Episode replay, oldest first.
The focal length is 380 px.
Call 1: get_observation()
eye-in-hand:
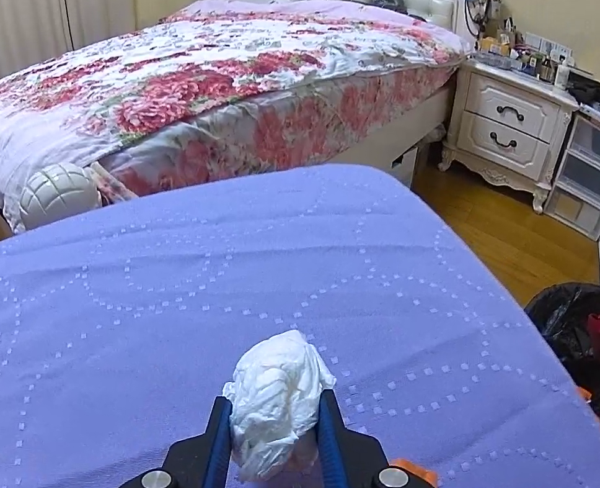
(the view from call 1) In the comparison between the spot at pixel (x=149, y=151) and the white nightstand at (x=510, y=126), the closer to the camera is the spot at pixel (x=149, y=151).
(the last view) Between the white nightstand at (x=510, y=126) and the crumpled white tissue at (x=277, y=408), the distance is 1691 millimetres.
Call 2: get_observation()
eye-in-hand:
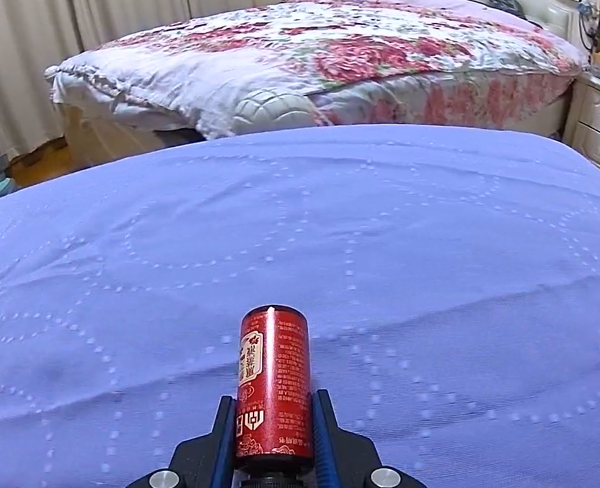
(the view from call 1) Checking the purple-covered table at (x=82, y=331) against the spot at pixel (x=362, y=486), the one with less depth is the spot at pixel (x=362, y=486).
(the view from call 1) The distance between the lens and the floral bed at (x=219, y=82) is 575 millimetres.
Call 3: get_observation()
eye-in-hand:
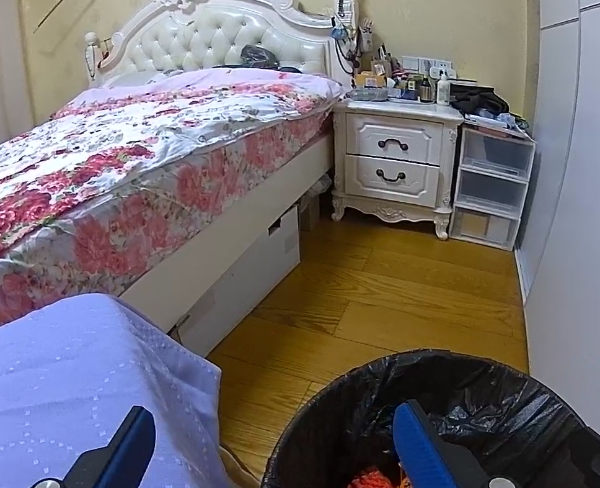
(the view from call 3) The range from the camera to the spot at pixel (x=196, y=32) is 1904 millimetres.
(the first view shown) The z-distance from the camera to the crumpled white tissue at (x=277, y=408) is 101 millimetres.
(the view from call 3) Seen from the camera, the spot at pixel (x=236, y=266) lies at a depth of 1094 millimetres.
